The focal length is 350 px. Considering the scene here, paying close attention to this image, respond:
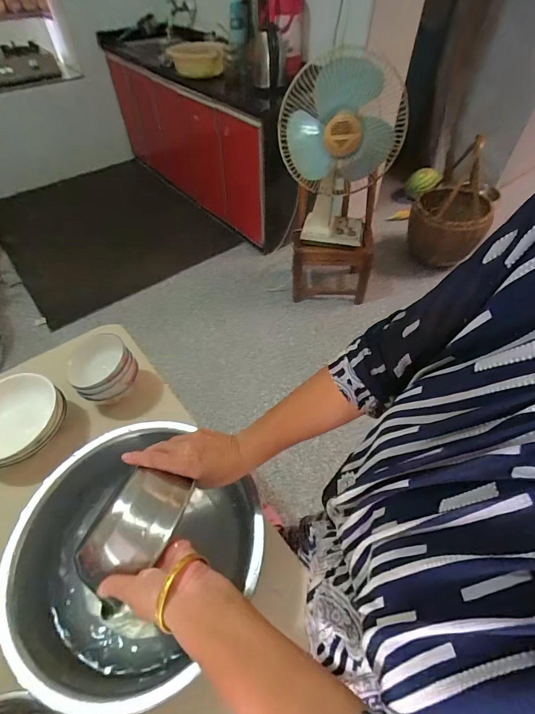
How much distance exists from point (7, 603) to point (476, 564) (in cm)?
53.7

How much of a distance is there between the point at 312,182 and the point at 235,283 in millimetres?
641

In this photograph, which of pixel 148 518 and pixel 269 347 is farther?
pixel 269 347

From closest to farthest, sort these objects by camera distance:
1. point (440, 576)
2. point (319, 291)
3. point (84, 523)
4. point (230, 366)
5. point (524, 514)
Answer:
1. point (524, 514)
2. point (440, 576)
3. point (84, 523)
4. point (230, 366)
5. point (319, 291)

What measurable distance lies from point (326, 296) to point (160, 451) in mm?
1403

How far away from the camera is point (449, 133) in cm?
210.6

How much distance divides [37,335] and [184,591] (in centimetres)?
163.7

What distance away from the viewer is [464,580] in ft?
0.604

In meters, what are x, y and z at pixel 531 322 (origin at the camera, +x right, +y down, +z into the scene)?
(0.158, -0.021, 0.208)

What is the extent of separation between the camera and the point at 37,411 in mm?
660

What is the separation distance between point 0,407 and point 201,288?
4.024 ft

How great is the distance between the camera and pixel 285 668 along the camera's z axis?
0.839 feet

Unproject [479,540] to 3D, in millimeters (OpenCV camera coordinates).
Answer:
(115, 99, 189)

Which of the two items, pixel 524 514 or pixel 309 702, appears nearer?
pixel 524 514

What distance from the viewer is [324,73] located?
101.5 cm

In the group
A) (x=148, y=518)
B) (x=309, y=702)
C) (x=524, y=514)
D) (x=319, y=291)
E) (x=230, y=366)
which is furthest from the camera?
(x=319, y=291)

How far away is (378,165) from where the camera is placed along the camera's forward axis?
1.272 metres

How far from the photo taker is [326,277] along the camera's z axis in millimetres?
1813

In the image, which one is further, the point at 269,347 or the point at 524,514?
the point at 269,347

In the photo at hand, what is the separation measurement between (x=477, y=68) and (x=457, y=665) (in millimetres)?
2830

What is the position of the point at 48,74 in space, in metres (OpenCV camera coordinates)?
(-1.210, -1.559, 1.922)

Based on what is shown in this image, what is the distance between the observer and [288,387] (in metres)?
1.441

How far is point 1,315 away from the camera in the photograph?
1536 millimetres
